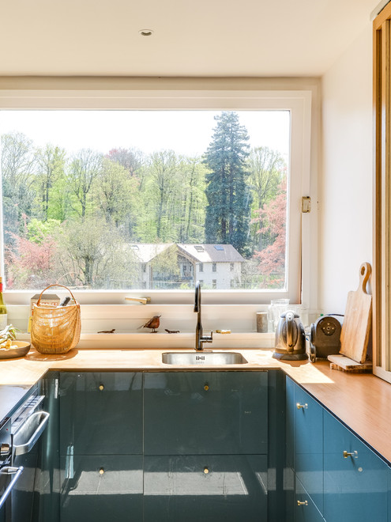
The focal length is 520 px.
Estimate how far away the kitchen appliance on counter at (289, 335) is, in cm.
268.6
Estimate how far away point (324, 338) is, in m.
2.678
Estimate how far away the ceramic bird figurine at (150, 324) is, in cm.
311.9
